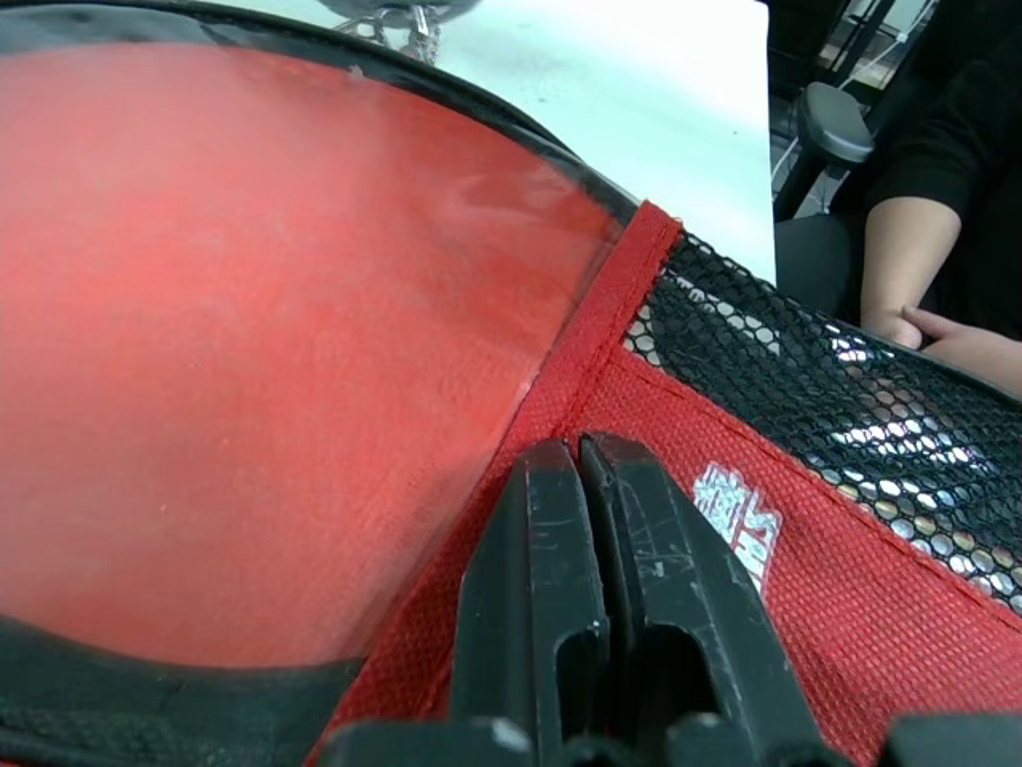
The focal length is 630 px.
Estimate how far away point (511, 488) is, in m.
0.084
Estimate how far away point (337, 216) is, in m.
0.131
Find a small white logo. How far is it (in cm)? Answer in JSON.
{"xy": [738, 520], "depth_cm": 10.7}
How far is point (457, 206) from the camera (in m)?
0.141
